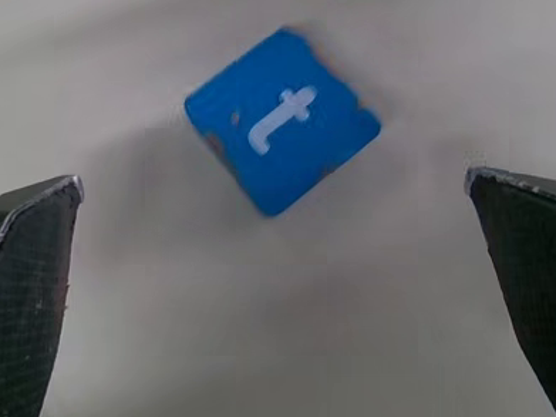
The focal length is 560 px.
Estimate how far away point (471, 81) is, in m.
0.126
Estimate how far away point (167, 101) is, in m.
0.127
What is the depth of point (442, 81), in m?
0.126
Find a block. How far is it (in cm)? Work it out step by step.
Pixel: (280, 135)
Edge pixels: (237, 60), (326, 175)
Span in the image = √((326 - 237)² + (175 - 60)²) = 145 px
Actual span ≈ 3.0 cm
Depth = focal length × actual span / span in the image = 560 × 3.0 / 145 = 11.6 cm
